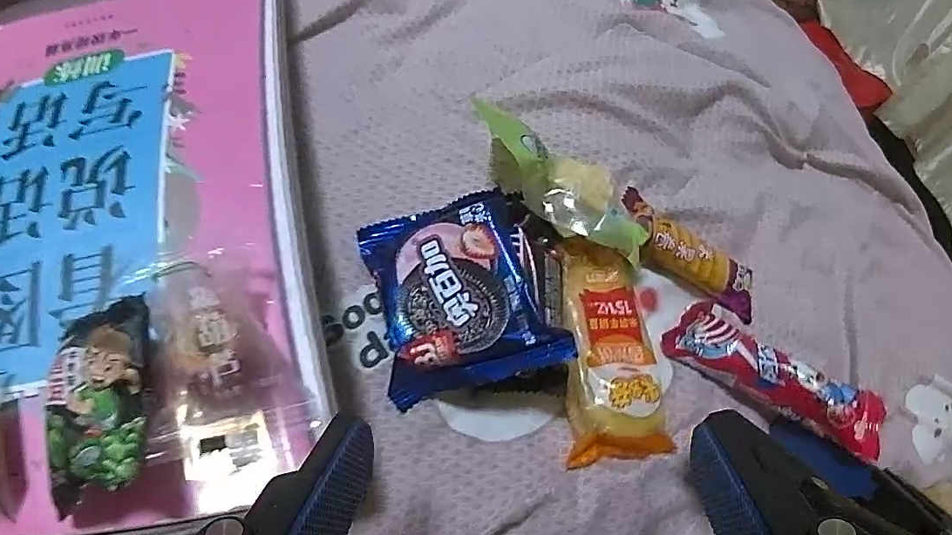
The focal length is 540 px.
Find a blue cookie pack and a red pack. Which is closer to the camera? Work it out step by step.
Blue cookie pack: at (463, 312), depth ≈ 18.5 cm
Red pack: at (705, 340), depth ≈ 23.1 cm
Depths: 18.5 < 23.1
Closer to the camera: blue cookie pack
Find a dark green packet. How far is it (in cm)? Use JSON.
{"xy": [100, 375], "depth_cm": 12.8}
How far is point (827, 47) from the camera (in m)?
1.19
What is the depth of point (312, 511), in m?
0.08
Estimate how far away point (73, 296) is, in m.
0.15
